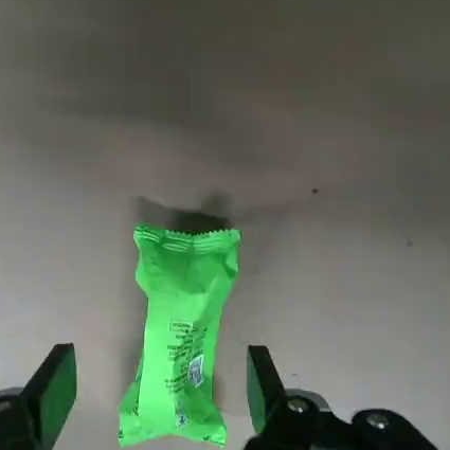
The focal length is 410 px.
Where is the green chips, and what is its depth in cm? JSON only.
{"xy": [179, 335], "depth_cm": 18.6}
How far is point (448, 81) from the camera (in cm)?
20.7
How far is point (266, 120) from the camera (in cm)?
22.3
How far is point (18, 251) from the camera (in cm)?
25.0
